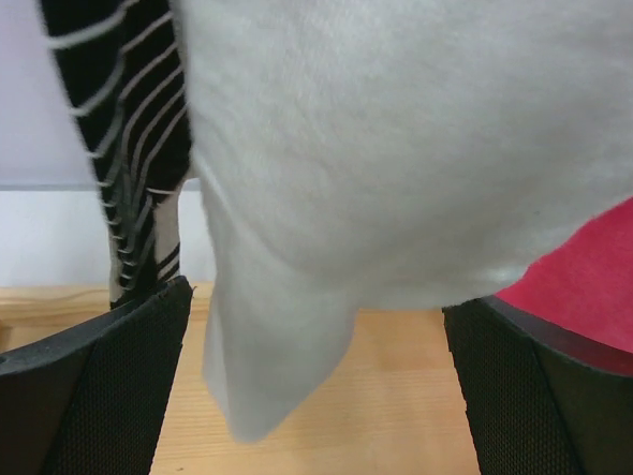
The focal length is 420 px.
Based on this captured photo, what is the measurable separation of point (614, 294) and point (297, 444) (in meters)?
0.263

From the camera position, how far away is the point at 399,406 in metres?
0.384

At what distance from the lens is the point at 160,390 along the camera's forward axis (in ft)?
0.404

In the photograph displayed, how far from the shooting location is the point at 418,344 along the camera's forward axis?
42.1 centimetres

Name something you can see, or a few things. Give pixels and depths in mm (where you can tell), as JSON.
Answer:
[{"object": "white sock", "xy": [377, 133], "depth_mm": 83}, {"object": "striped sock", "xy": [129, 133]}]

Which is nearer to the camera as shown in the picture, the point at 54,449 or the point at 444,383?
the point at 54,449

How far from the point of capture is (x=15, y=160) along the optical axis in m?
0.437

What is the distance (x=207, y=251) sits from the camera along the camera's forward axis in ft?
1.467

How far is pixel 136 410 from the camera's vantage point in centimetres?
10.8

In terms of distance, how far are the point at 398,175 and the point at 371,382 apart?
1.121ft

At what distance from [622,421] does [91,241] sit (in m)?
0.462

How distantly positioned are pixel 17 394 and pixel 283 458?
1.054 feet

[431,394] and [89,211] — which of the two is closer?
[431,394]

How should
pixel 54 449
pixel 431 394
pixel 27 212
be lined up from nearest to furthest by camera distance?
pixel 54 449
pixel 431 394
pixel 27 212

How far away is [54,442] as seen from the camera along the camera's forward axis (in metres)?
0.075

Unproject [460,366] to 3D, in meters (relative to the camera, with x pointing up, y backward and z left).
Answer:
(-0.041, -0.132, -0.045)

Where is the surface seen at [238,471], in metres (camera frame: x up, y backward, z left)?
(-0.186, -0.334, 0.062)

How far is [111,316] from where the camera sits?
0.345 feet
